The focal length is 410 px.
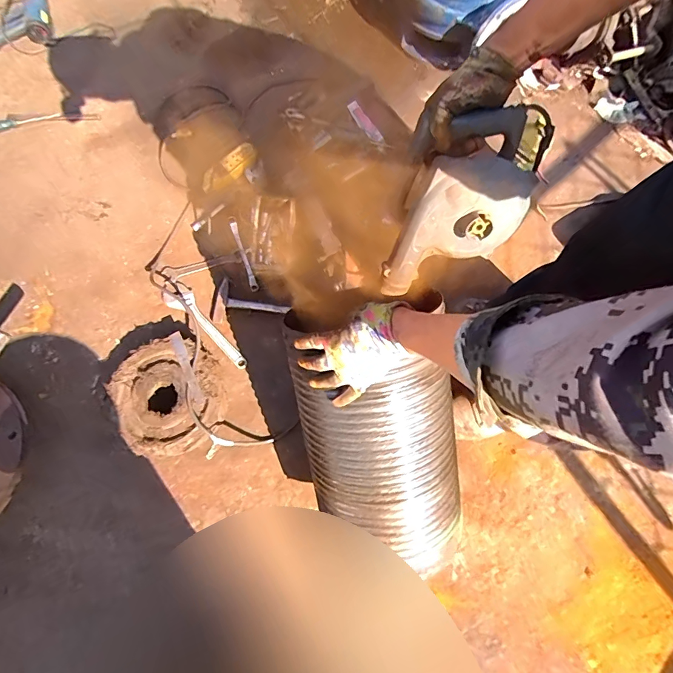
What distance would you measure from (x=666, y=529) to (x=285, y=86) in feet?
4.904

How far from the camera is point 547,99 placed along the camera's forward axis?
4.044ft

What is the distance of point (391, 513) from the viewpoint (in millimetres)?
678

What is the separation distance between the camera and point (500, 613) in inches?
36.88

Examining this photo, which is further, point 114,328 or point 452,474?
point 114,328

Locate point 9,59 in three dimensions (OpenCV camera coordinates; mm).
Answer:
(-1076, -910, 1248)

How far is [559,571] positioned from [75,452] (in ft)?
3.763

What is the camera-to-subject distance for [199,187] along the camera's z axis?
1.135 meters

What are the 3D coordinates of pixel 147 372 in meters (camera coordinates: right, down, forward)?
(-0.436, 0.081, 0.924)

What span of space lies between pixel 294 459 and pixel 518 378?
74.1 cm

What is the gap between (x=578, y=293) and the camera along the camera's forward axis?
635 mm

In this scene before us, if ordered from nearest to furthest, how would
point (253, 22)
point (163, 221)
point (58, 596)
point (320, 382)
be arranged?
1. point (320, 382)
2. point (58, 596)
3. point (163, 221)
4. point (253, 22)

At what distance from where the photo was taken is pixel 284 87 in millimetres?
1177

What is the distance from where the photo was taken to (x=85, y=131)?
1164mm

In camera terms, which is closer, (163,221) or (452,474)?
(452,474)

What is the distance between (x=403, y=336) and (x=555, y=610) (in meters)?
0.854

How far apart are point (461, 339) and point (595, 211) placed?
102.8cm

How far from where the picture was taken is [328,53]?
1.260m

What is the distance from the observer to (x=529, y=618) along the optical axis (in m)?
0.938

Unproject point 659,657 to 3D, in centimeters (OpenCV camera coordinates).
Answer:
(67.6, 67.2, 93.3)

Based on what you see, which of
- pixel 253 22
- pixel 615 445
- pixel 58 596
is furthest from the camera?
pixel 253 22

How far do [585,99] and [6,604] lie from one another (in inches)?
77.84

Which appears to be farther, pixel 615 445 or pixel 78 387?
pixel 78 387
